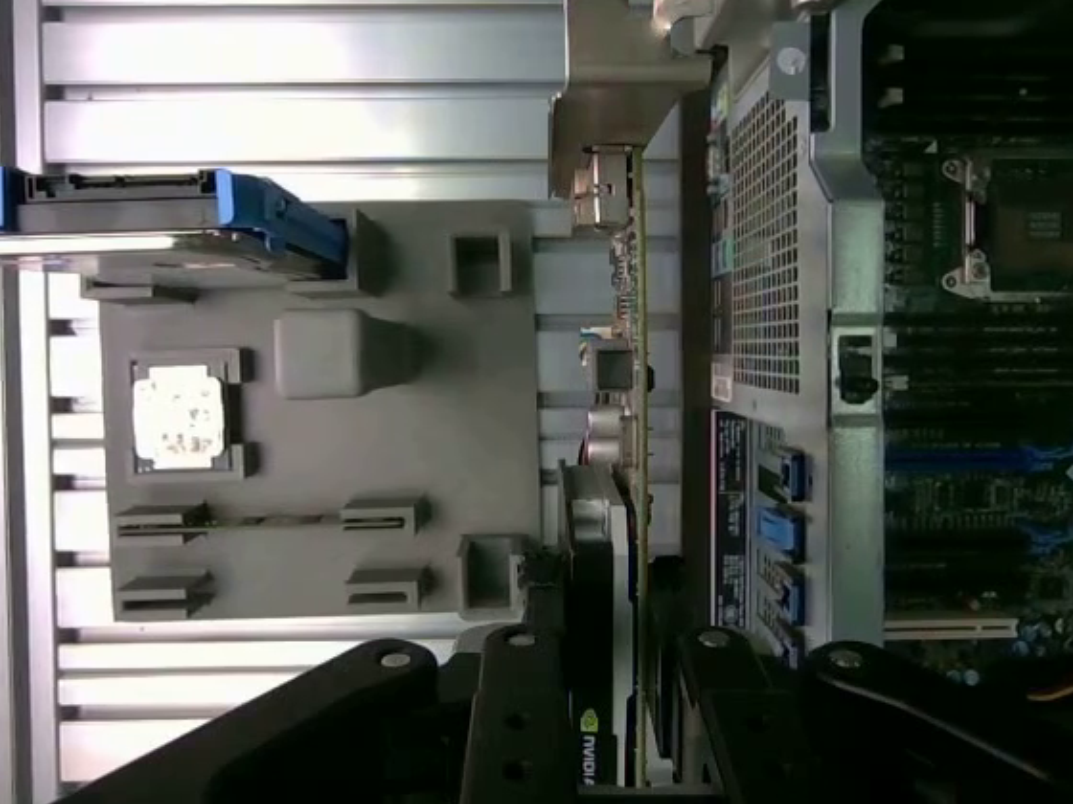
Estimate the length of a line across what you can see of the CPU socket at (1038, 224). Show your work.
Physical size ≈ 7.3 cm
Endpoints: (1038, 152), (1038, 299)
Size in the image = 299 - 152 = 147 px
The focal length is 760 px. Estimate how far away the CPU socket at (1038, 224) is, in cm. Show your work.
Distance = focal length · physical size / size in the image = 760 · 7.3 / 147 = 37.7 cm
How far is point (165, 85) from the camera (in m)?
0.38
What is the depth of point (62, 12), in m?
0.38
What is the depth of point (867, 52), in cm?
36.6
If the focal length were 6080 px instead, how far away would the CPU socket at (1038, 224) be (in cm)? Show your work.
Distance = focal length · physical size / size in the image = 6080 · 7.3 / 147 = 301.9 cm
